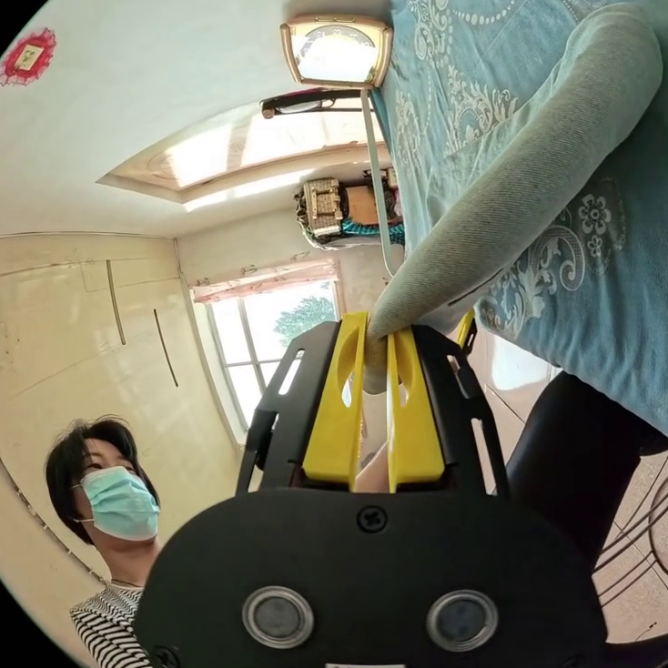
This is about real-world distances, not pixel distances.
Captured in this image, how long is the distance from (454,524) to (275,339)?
147.64 inches

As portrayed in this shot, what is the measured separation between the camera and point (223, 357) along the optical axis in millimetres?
3878

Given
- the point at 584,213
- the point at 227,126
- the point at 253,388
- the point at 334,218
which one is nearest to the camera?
the point at 584,213

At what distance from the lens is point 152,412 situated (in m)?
2.704

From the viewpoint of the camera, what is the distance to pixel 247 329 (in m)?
3.678

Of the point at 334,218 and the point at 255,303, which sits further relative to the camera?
the point at 255,303

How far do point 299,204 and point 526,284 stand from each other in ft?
7.967

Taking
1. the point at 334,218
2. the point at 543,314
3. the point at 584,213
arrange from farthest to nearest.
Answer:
the point at 334,218
the point at 543,314
the point at 584,213

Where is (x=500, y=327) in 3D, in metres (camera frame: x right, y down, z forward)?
(0.227, -0.008, 0.303)

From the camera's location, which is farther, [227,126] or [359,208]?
[359,208]

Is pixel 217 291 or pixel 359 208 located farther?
pixel 217 291

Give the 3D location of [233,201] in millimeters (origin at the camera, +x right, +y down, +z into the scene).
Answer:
(-1096, -1357, 2394)

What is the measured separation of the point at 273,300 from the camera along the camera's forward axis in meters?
3.491

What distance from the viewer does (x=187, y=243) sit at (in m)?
3.282

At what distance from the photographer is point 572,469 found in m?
0.172

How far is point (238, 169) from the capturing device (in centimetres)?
186.4

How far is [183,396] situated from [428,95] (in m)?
3.981

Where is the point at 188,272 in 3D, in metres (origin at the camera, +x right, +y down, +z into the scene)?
(-2.150, -0.861, 3.410)

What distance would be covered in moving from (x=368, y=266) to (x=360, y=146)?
1523 millimetres

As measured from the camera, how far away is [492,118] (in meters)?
0.231

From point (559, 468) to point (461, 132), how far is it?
1.744 ft

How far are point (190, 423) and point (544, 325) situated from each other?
4.088 metres

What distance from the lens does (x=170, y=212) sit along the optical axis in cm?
224.2
